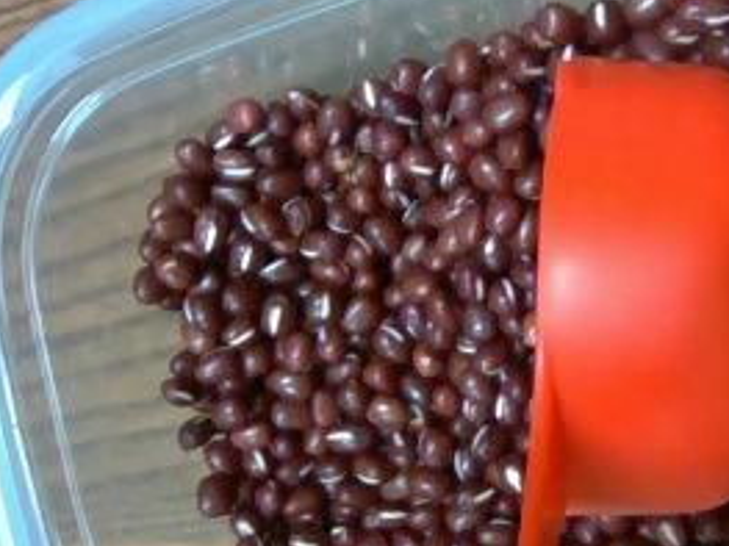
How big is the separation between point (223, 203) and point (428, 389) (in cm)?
4.9

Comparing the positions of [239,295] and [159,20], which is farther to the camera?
[239,295]

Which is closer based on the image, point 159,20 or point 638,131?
point 638,131

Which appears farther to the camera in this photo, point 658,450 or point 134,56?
point 134,56

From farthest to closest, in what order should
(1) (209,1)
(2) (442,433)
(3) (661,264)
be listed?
(2) (442,433)
(1) (209,1)
(3) (661,264)

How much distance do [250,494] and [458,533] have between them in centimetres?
4.1

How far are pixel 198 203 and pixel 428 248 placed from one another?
4.3 cm

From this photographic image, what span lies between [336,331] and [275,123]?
3.6 centimetres

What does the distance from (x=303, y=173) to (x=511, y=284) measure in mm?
42

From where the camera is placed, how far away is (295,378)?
0.159 metres

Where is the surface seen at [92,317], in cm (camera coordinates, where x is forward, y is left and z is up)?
(23.6, 6.4, -1.1)

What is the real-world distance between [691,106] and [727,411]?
0.036 meters

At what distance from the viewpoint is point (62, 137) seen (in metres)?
0.145

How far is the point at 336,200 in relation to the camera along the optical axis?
6.09 inches

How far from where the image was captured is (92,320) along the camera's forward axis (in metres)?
0.236

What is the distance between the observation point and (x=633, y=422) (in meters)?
0.097

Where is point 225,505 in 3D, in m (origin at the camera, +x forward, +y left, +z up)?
(0.169, 0.024, -0.042)

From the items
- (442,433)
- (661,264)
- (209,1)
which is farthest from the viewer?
(442,433)

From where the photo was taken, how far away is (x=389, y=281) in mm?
152

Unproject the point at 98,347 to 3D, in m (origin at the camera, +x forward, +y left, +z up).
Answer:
(0.236, 0.063, -0.019)

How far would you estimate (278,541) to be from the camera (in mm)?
168

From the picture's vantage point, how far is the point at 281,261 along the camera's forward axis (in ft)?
0.529

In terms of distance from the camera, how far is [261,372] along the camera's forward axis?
0.164 metres
